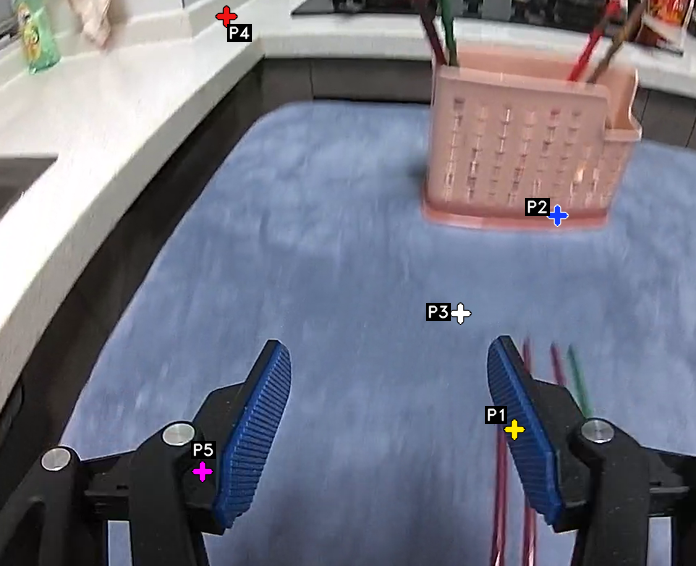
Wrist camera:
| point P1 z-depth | 3.7 in |
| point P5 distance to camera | 2.9 in |
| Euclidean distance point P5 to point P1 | 2.6 in |
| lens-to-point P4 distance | 29.2 in |
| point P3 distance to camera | 12.7 in |
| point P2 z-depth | 14.6 in |
